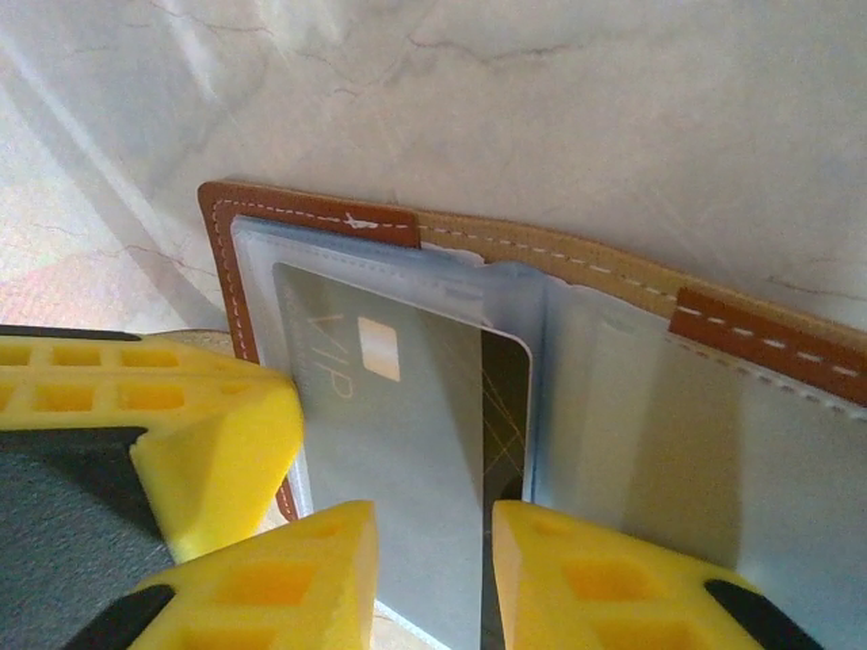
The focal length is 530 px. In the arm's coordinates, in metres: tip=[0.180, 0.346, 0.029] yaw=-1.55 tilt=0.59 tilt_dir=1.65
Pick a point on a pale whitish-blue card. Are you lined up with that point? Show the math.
Pale whitish-blue card: at (393, 434)
Spot straight below the gripper: (452, 507)
Error right in the image ~ -0.013 m
Error up in the image ~ 0.010 m
Image right, in the arm's axes = (cos(yaw), sin(yaw)) = (cos(-1.55), sin(-1.55)) = (0.021, -1.000)
Image up, in the arm's axes = (-sin(yaw), cos(yaw)) = (1.000, 0.021)
Move = error right * image right + error up * image up = -0.013 * (0.021, -1.000) + 0.010 * (1.000, 0.021) = (0.010, 0.013) m
Target = tip + move = (0.180, 0.346) + (0.010, 0.013) = (0.190, 0.359) m
Distance to move = sqrt(0.010**2 + 0.013**2) = 0.016 m
Lined up (within 0.02 m)? 0.016 < 0.02, so yes
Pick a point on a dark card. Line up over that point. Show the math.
Dark card: at (504, 393)
Spot straight below the gripper: (452, 507)
Error right in the image ~ 0.010 m
Error up in the image ~ 0.028 m
Image right, in the arm's axes = (cos(yaw), sin(yaw)) = (cos(-1.55), sin(-1.55)) = (0.021, -1.000)
Image up, in the arm's axes = (-sin(yaw), cos(yaw)) = (1.000, 0.021)
Move = error right * image right + error up * image up = 0.010 * (0.021, -1.000) + 0.028 * (1.000, 0.021) = (0.028, -0.009) m
Target = tip + move = (0.180, 0.346) + (0.028, -0.009) = (0.208, 0.337) m
Distance to move = sqrt(0.028**2 + (-0.009)**2) = 0.029 m
Lined up before moving (within 0.02 m)? 0.029 >= 0.02, so no
